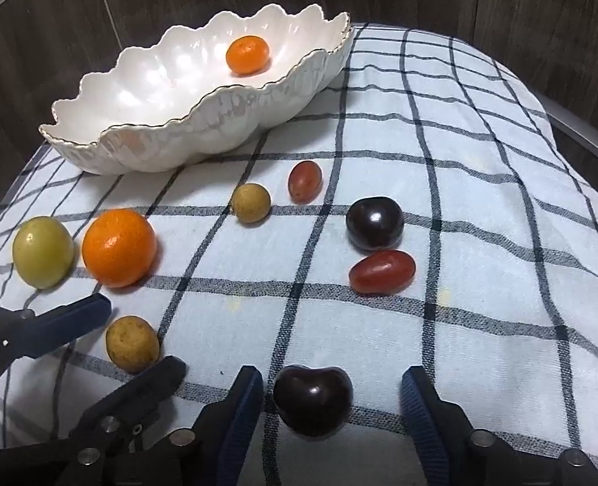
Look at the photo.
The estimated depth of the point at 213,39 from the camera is 34.3 centimetres.
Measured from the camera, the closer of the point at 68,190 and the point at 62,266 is the point at 62,266.
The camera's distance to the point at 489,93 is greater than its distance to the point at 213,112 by 8.5 centimetres.
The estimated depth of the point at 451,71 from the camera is 29.4 centimetres.
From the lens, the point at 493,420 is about 9.6 centimetres away.
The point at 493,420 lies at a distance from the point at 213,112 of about 19.7 centimetres.
